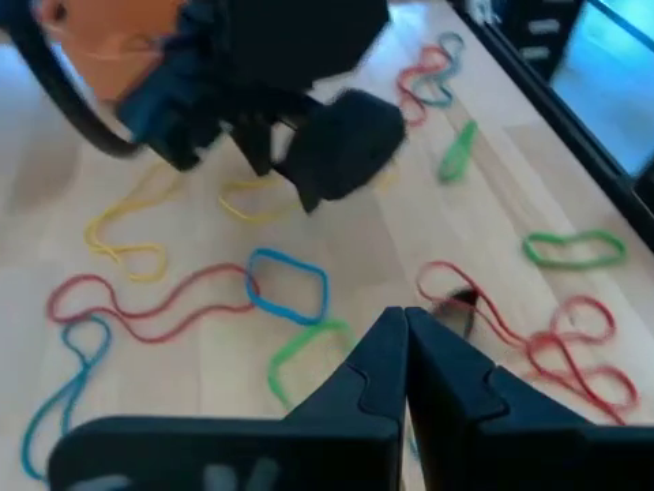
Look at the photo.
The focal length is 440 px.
1. how far away is the surface at 354,307 from the camera in this shot
Roughly is fine. Tell me briefly.
The surface at 354,307 lies at roughly 289 millimetres from the camera.
2. Where along the depth axis is the surface at 379,153, counting from the camera? Roughly is fine. Tell me briefly.
From where the picture was taken, the surface at 379,153 is about 241 millimetres away.
3. How far is the surface at 263,207 located from the surface at 166,184? Roughly is fine. Tell me briefly.
Between the surface at 263,207 and the surface at 166,184, the distance is 84 millimetres.
4. Does the gap between the lens and the surface at 166,184 exceed 170 millimetres?
yes
5. depth of the surface at 311,247
Roughly is fine. Tell me briefly.
The range from the camera to the surface at 311,247 is 320 millimetres.
6. Estimate the distance that separates the surface at 311,247 and the surface at 284,244. Roughly is fine. Tell me briefly.
From the surface at 311,247 to the surface at 284,244 it is 20 millimetres.
